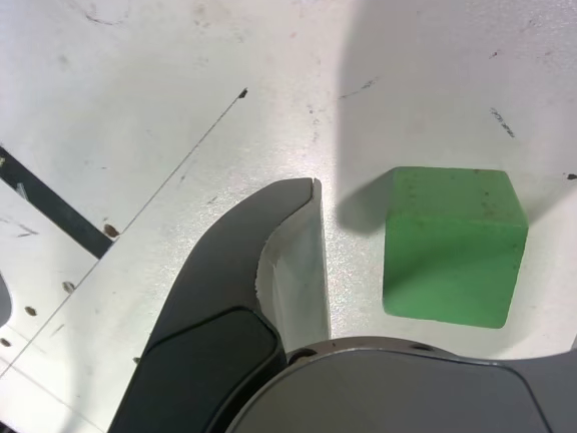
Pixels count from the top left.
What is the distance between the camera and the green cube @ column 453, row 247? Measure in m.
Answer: Roughly 0.111 m.
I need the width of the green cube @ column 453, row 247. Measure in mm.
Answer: My estimate is 38 mm.
